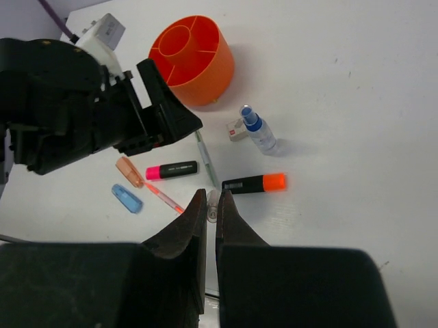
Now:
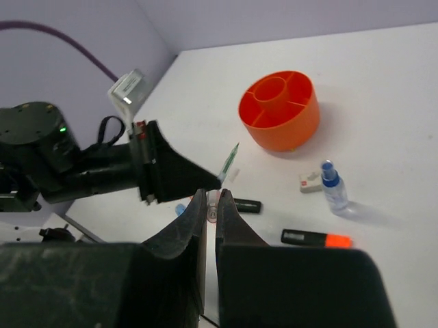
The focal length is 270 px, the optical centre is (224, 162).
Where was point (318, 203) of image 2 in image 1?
[249, 149]
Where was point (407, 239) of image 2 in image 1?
[330, 161]
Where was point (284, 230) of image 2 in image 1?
[223, 182]
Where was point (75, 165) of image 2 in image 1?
moved
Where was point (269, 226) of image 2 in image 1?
[209, 182]
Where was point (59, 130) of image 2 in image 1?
moved
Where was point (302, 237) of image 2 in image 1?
[241, 184]
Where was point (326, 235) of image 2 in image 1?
[262, 176]
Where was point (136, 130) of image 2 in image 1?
moved
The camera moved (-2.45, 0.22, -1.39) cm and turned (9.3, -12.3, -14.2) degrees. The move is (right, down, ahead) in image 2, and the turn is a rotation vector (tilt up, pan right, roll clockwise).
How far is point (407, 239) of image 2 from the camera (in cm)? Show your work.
Match in image 1: (330, 161)
Lens distortion: small
Without the rotation = (330, 161) rotated by (-9.3, 12.3, 14.2) degrees = (398, 245)
Shift in x = 398 - 407 = -9 px, too small to triangulate
Depth by eye ≈ 37.2 cm
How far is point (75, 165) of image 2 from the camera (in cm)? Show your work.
Match in image 1: it moved, so can't triangulate
Depth by eye ≈ 29.0 cm
